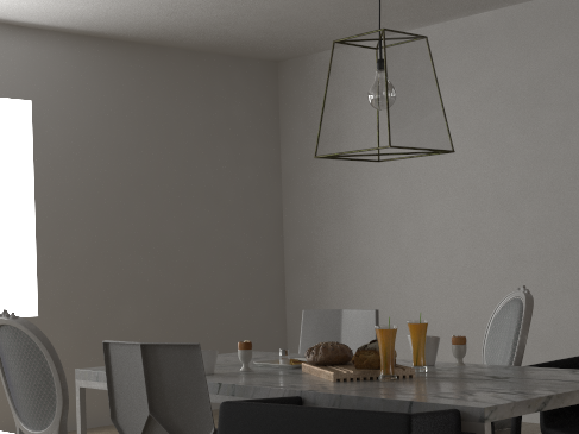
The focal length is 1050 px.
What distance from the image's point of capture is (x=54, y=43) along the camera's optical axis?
622 centimetres

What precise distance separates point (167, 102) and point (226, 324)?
1.52 metres

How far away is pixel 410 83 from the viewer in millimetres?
3205

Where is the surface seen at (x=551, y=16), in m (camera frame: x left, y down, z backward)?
(-1.44, -1.11, -5.97)

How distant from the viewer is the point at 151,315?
660cm

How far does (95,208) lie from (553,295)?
8.90 feet

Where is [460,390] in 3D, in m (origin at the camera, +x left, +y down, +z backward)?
(-0.46, 0.47, -2.88)

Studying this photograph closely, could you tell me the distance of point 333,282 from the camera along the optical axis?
7.12 meters

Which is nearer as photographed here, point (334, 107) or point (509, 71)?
point (509, 71)

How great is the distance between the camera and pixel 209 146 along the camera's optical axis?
23.1ft

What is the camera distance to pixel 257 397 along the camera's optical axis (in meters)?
3.10

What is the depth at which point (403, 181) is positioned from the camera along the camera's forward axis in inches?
264

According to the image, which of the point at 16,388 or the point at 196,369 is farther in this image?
the point at 16,388

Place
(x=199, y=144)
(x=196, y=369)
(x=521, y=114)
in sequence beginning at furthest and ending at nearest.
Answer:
(x=199, y=144)
(x=521, y=114)
(x=196, y=369)

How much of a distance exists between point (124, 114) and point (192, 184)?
2.22ft

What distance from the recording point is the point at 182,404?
2823mm

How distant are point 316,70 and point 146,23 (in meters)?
1.50

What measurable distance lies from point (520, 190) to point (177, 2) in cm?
219

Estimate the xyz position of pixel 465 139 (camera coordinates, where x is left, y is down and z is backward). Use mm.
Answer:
(-1041, -457, -6368)

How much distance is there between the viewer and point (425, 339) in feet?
11.1

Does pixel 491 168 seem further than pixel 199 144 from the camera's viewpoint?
No

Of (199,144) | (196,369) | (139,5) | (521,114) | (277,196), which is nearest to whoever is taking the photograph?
(196,369)

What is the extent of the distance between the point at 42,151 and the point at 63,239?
0.53 m
